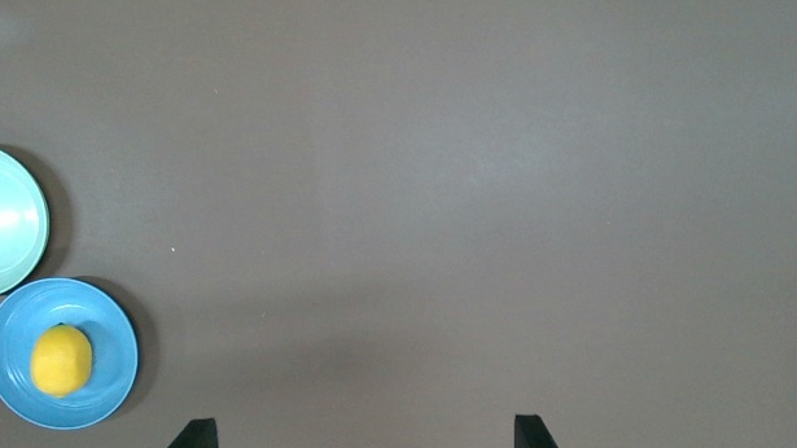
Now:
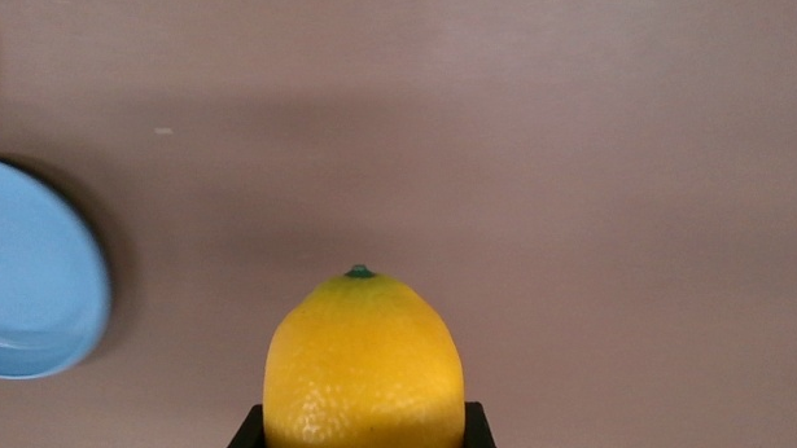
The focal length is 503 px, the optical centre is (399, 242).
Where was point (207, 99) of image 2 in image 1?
[198, 226]
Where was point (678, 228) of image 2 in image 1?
[486, 263]
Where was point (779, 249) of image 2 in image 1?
[551, 266]
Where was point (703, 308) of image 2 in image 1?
[519, 312]
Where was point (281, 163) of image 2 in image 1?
[243, 258]
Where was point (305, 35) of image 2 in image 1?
[250, 185]
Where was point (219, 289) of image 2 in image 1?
[210, 345]
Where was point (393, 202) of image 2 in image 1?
[312, 272]
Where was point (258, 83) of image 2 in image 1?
[226, 214]
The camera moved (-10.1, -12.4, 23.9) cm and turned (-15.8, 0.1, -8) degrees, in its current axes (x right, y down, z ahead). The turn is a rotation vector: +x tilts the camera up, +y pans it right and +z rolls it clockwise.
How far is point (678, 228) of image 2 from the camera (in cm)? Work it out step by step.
Same point in image 1: (486, 263)
Lens distortion: small
With the camera's turn undone = (486, 263) rotated by (15.8, -0.1, 8) degrees = (493, 135)
Parallax in x = 493 − 678 = -185 px
Pixels from centre = 493 − 399 = 94 px
Depth = (focal length × move right − pixels from centre × move ahead) ÷ parallax = (503 × (-10.1) − 94 × 23.9) ÷ (-185) = (-5080.3 − 2246.6) ÷ (-185) = -7326.9 ÷ (-185) = 39.6 cm
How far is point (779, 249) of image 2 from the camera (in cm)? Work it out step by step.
Same point in image 1: (551, 266)
Lens distortion: small
With the camera's turn undone = (551, 266) rotated by (15.8, -0.1, 8) degrees = (558, 147)
Parallax in x = 558 − 779 = -221 px
Pixels from centre = 558 − 399 = 159 px
Depth = (focal length × move right − pixels from centre × move ahead) ÷ parallax = (503 × (-10.1) − 159 × 23.9) ÷ (-221) = (-5080.3 − 3800.1) ÷ (-221) = -8880.4 ÷ (-221) = 40.2 cm
